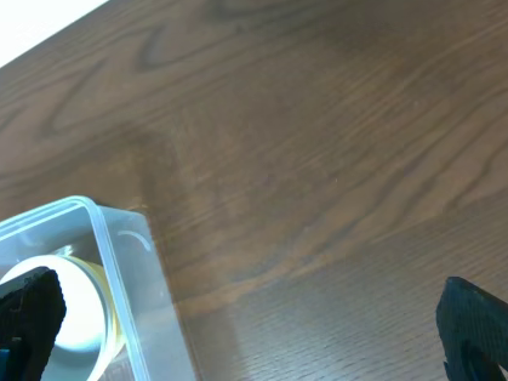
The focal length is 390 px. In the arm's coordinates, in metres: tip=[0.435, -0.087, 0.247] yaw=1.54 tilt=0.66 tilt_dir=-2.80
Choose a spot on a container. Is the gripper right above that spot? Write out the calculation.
Container: at (72, 228)
Where the gripper would land: (327, 254)
Offset right in the picture ≈ -0.219 m
Offset up in the picture ≈ 0.020 m
Picture right, in the arm's axes = (cos(yaw), sin(yaw)) = (cos(1.54), sin(1.54)) = (0.031, 1.000)
Picture up, in the arm's axes = (-sin(yaw), cos(yaw)) = (-1.000, 0.031)
Move = offset right * picture right + offset up * picture up = -0.219 * (0.031, 1.000) + 0.020 * (-1.000, 0.031) = (-0.027, -0.218) m
New position = tip + move = (0.435, -0.087) + (-0.027, -0.218) = (0.408, -0.305) m
Length of the move = sqrt((-0.027)^2 + (-0.218)^2) = 0.220 m
Lined up (within 0.02 m)? 0.220 >= 0.02, so no
